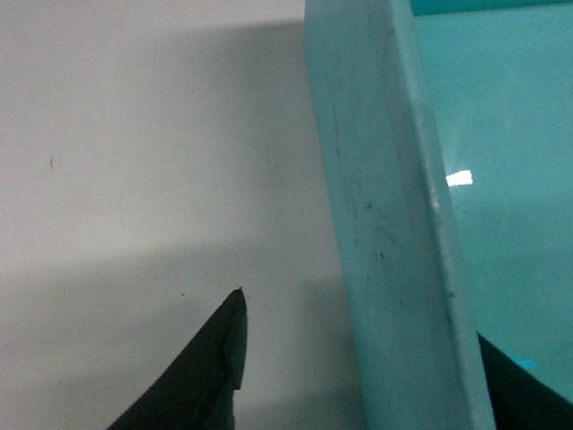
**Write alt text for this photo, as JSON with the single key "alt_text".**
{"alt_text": "Close-up of a scuffed teal object beside a plain pale surface, with dark gripper fingers at the bottom edge"}

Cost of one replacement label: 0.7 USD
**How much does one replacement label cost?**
0.7 USD

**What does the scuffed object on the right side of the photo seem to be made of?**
It seems to be made of smooth, slightly shiny plastic.

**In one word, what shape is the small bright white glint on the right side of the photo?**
Rectangular

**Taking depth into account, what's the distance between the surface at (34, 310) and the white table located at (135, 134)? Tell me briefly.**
Looks like 7.5 cm.

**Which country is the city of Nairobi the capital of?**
Kenya

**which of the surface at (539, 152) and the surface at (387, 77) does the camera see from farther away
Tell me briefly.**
The surface at (539, 152) sits farther back.

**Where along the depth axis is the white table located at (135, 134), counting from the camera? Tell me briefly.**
That's 14.8 cm.

